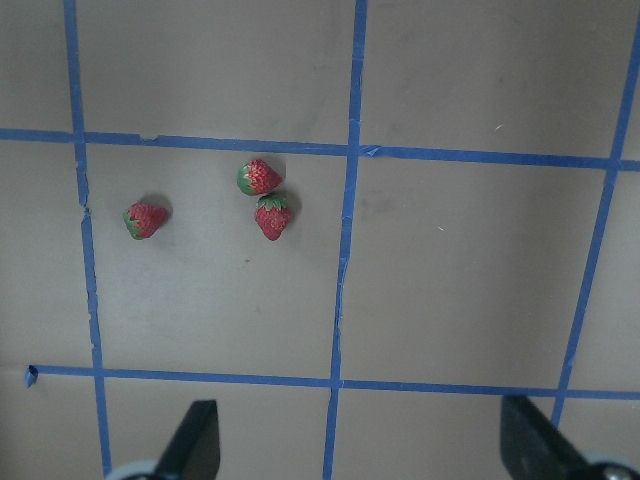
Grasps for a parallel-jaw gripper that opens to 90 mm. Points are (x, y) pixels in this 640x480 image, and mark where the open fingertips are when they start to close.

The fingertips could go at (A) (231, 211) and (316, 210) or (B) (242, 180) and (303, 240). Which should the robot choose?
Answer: A

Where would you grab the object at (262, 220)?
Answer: [[246, 208], [302, 217]]

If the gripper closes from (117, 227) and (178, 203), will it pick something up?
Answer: Yes

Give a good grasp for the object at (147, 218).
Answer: [[130, 192], [165, 240]]

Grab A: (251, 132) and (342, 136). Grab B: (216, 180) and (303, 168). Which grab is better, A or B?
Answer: B

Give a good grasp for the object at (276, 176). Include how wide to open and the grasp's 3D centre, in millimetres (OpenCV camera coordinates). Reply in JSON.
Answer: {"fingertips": [[238, 192], [278, 162]], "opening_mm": 46, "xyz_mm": [-57, -57, 414]}

